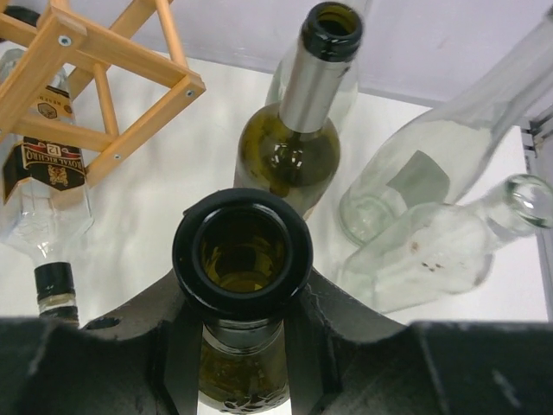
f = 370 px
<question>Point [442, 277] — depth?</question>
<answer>Maybe 24.9 cm.</answer>
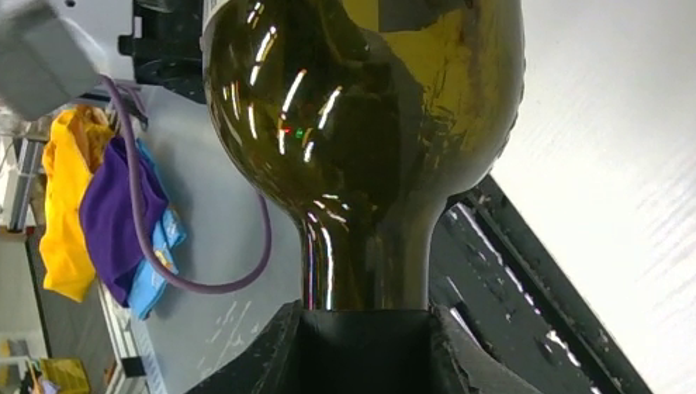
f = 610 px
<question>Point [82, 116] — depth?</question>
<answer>Maybe 84.3 cm.</answer>
